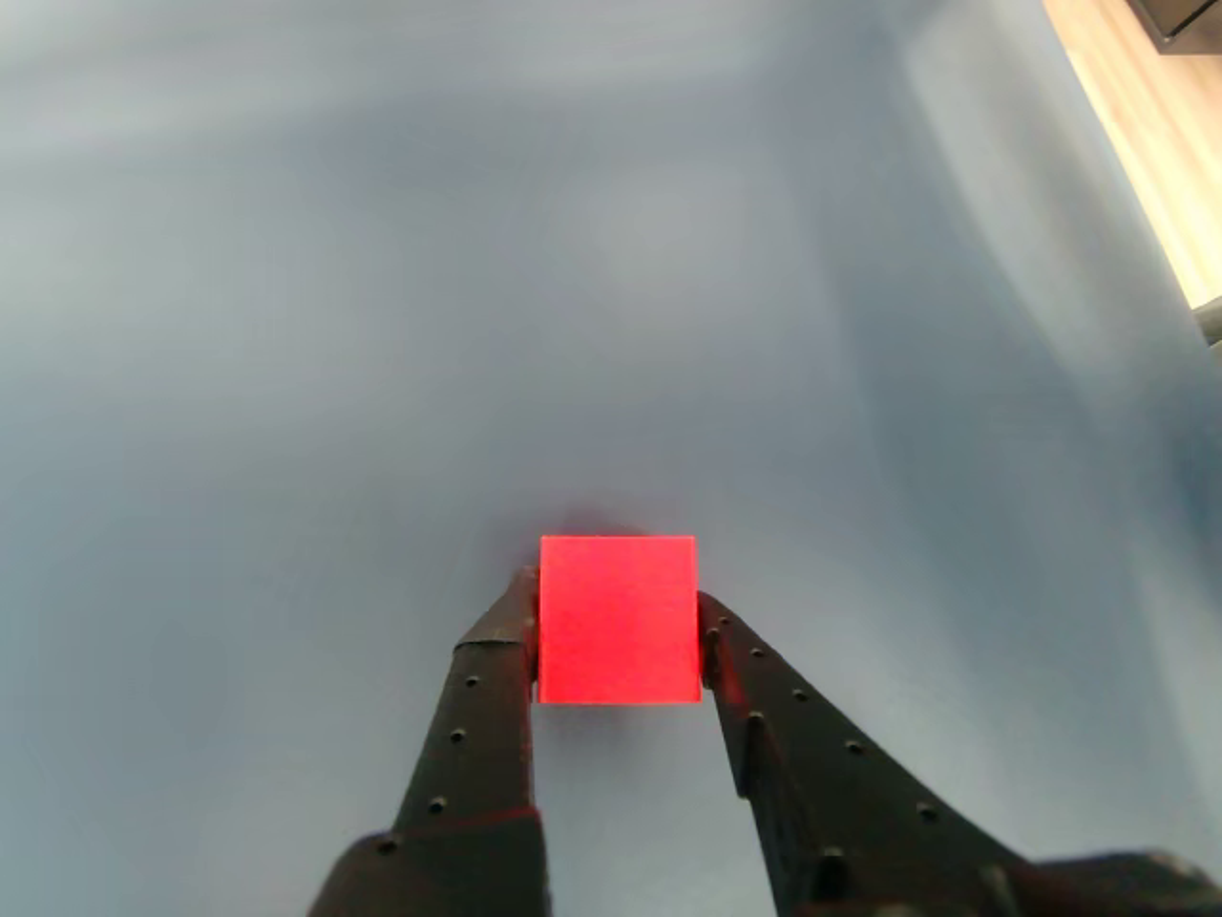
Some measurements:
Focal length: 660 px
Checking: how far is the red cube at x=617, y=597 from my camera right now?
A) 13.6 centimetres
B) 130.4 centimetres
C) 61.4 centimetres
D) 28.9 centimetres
A)
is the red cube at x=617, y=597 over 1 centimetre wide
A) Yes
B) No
A)
